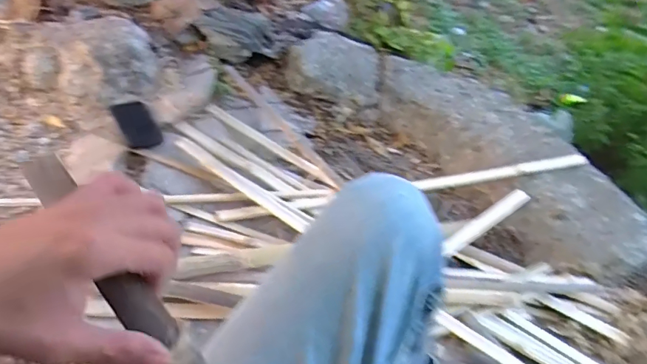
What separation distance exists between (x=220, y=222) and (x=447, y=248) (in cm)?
46.0

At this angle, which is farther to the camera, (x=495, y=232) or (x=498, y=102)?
(x=498, y=102)

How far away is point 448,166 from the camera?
1.135 meters

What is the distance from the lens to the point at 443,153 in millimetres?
1193

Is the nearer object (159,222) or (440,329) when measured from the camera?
(159,222)

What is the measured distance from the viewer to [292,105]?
1.212m

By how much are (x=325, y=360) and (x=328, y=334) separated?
0.019 m

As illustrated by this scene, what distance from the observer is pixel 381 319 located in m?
0.348

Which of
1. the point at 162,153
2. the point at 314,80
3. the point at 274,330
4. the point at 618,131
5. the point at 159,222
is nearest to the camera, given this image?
the point at 159,222

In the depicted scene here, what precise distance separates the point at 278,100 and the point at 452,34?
6.012 ft

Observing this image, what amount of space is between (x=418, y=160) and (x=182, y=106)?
0.607 m

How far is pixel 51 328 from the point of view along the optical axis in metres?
0.230

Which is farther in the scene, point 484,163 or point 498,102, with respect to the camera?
point 498,102

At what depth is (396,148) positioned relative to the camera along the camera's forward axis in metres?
1.214

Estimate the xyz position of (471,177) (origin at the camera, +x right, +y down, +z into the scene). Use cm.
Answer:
(34.9, -1.1, 105.5)

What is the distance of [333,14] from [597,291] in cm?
168.7

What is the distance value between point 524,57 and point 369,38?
138.9 centimetres

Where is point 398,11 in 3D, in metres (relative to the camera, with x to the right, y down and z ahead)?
(0.281, -0.639, 1.681)

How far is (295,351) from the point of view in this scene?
1.113ft

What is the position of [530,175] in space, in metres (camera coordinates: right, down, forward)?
(0.488, -0.015, 1.056)

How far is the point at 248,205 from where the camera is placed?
921 mm

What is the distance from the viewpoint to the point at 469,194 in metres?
1.078

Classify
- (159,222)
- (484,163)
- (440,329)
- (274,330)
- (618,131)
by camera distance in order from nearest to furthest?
(159,222), (274,330), (440,329), (484,163), (618,131)
